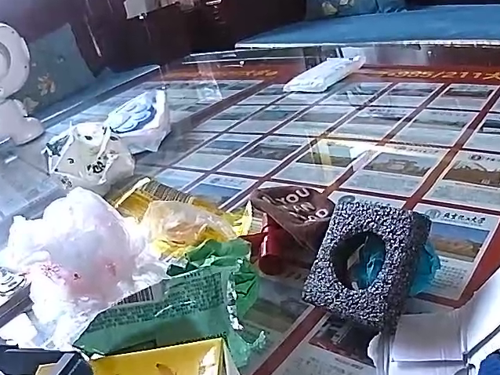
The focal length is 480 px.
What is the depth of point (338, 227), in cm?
29.3
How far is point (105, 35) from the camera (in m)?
2.149
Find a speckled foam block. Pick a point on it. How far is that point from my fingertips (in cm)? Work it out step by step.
Where the fingertips would meet: at (286, 353), depth ≈ 12.9 cm
Speckled foam block: at (378, 304), depth ≈ 24.8 cm
Forward = object depth - fingertip depth = 24.8 - 12.9 = 11.9 cm
Right of the fingertips ≈ 5.0 cm
Down from the fingertips ≈ 0.8 cm
Distance = √(forward² + right² + down²) = √(11.9² + 5.0² + 0.8²) = 12.9 cm
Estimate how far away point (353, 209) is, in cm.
28.8
